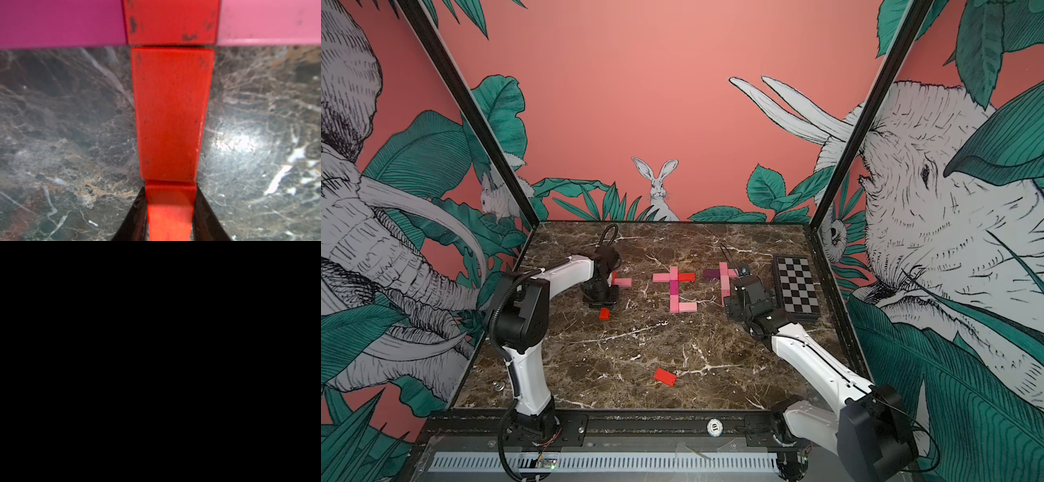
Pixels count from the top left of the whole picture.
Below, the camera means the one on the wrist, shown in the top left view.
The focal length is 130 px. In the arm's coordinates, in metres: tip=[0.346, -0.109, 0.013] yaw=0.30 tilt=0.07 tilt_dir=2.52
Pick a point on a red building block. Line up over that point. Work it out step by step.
Red building block: at (170, 200)
Going straight down, the gripper lands at: (169, 193)
Gap right in the picture ≈ 0.002 m
Gap up in the picture ≈ 0.012 m, after correcting for the viewing angle (in raw pixels, the point is below the landing spot)
Picture right, in the arm's axes = (cos(yaw), sin(yaw)) = (cos(0.30), sin(0.30)) = (0.955, 0.296)
Picture up, in the arm's axes = (-sin(yaw), cos(yaw)) = (-0.296, 0.955)
Move = gap right * picture right + gap up * picture up = 0.002 * (0.955, 0.296) + 0.012 * (-0.296, 0.955) = (-0.002, 0.012) m
New position = tip + move = (0.346, -0.109) + (-0.002, 0.012) = (0.344, -0.097) m
Length of the move = sqrt((-0.002)^2 + 0.012^2) = 0.012 m
Already lined up (within 0.02 m)? 0.012 < 0.02, so yes
